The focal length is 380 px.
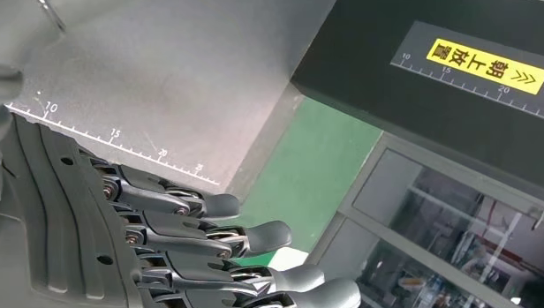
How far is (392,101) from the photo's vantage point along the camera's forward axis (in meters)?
0.32

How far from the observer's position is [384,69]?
1.089 feet

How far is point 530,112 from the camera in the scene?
270 millimetres

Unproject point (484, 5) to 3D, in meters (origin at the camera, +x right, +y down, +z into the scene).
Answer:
(0.172, -0.120, 0.305)

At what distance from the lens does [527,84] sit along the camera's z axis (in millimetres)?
275

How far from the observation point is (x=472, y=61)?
29.7 centimetres

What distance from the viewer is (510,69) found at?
283mm

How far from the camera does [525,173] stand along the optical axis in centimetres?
26.2

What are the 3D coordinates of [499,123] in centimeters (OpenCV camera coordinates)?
(16.7, -2.3, 27.8)

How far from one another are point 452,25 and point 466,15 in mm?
13

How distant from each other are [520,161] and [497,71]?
0.232 feet

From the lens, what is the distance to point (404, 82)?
31.9cm

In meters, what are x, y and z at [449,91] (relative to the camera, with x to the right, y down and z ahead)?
(0.140, -0.050, 0.300)

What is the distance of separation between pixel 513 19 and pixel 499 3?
0.060 ft

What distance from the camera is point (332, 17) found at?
14.67 inches
